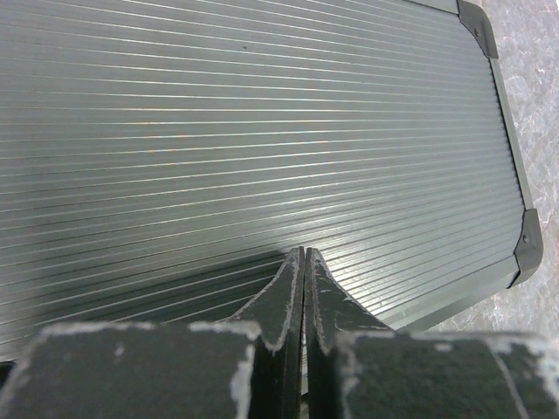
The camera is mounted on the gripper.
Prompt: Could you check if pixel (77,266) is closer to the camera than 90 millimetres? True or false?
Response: False.

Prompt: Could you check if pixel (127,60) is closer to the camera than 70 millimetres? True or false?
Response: False.

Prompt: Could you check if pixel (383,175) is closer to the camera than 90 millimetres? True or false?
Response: False.

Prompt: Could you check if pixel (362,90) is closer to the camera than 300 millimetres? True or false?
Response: True.

